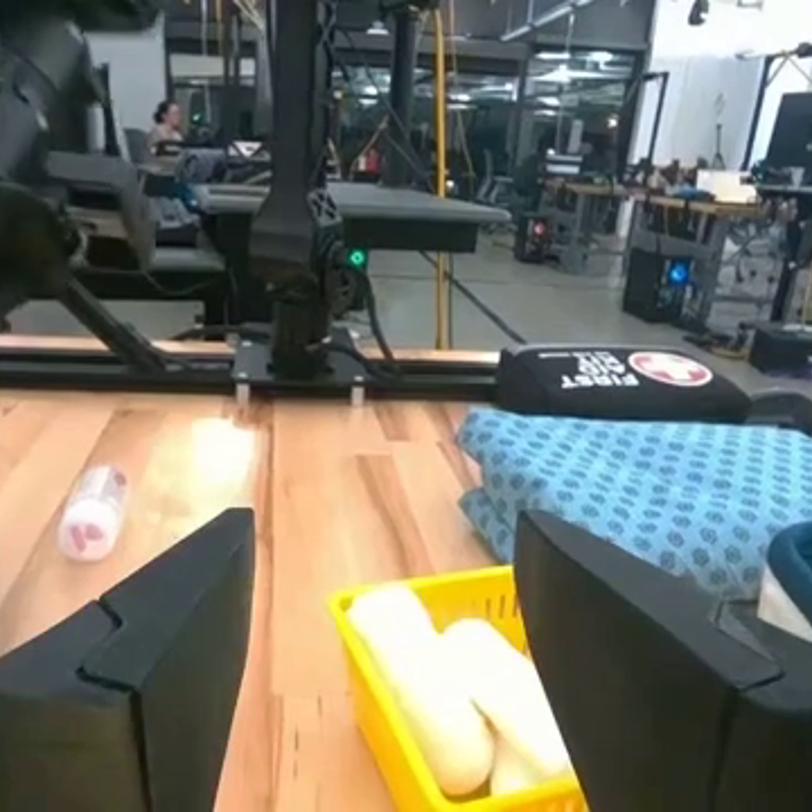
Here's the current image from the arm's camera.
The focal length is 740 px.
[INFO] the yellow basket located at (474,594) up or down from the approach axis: down
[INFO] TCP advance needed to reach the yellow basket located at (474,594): 17.5 centimetres
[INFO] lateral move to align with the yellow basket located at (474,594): right by 5.3 centimetres
